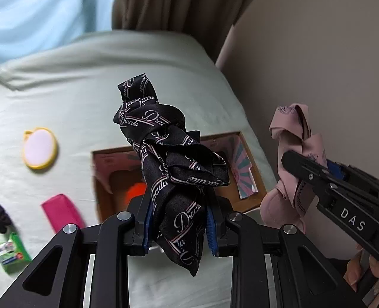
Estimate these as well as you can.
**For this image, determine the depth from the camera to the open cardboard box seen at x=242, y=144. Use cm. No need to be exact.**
It's about 37 cm away.

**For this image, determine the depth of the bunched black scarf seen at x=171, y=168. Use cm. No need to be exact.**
It's about 10 cm away.

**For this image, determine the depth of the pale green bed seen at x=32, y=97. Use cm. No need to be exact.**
It's about 40 cm away.

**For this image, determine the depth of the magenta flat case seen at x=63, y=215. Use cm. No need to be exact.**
It's about 29 cm away.

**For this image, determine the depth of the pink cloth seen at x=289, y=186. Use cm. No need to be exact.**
It's about 16 cm away.

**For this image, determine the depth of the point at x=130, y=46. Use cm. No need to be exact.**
It's about 55 cm away.

